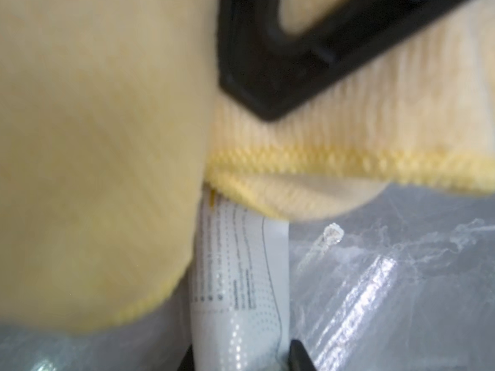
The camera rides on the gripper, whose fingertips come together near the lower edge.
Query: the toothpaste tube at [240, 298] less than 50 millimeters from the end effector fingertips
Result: yes
